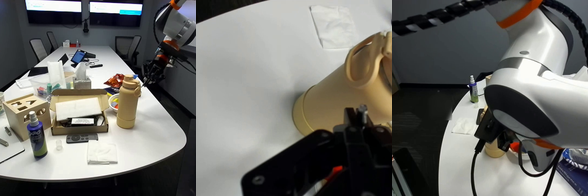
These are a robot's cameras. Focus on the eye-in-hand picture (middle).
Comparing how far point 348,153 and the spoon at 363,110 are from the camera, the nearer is point 348,153.
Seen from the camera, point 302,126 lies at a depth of 0.33 m.
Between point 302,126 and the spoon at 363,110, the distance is 0.19 m.
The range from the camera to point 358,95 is 0.20 m.
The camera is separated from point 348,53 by 0.21 m.
